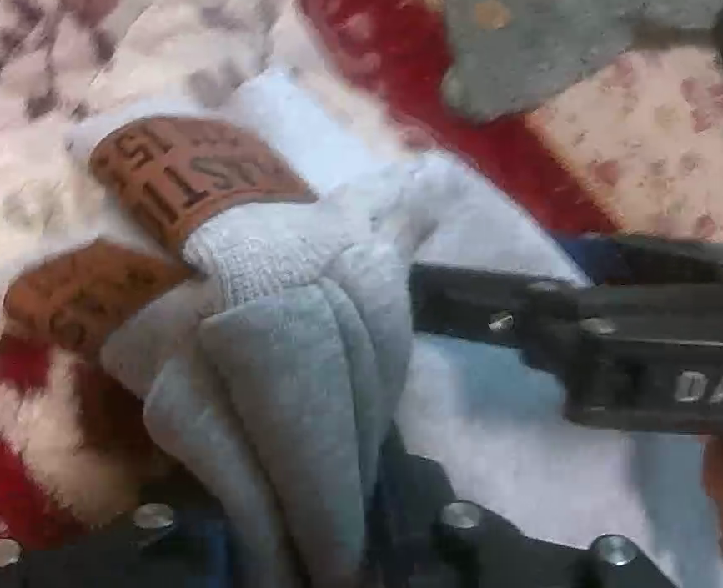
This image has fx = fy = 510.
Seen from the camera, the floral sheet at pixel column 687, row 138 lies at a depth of 0.391 m.
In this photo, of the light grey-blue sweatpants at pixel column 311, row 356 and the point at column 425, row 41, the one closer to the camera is the light grey-blue sweatpants at pixel column 311, row 356.
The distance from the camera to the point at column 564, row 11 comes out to 0.348 m.
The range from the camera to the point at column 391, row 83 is 0.371 m.
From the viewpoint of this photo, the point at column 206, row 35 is 0.252 m away.
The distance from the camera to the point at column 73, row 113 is 0.186 m.
